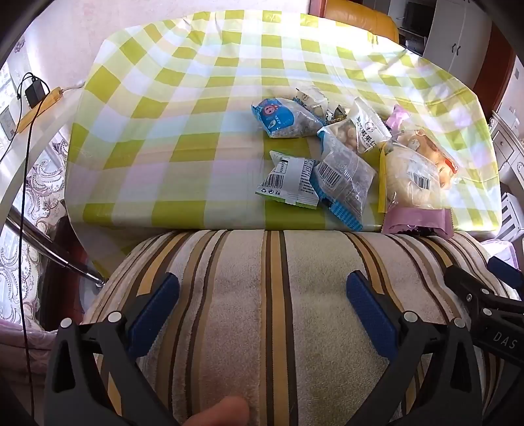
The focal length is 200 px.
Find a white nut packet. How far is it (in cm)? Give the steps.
Pixel: (288, 185)
Edge pixels: (285, 203), (295, 157)
Span in the image = sqrt((295 - 285)^2 + (203 - 157)^2) = 47 px
Real span: about 4.4 cm
Depth = focal length * real span / span in the image = 200 * 4.4 / 47 = 18.7 cm
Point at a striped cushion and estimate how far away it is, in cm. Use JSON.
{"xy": [262, 323], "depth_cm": 9.3}
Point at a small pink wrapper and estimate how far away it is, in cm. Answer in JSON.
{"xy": [401, 219], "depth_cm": 17.0}
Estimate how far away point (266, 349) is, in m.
0.081
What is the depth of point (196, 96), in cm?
30.5
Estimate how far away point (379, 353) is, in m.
0.063
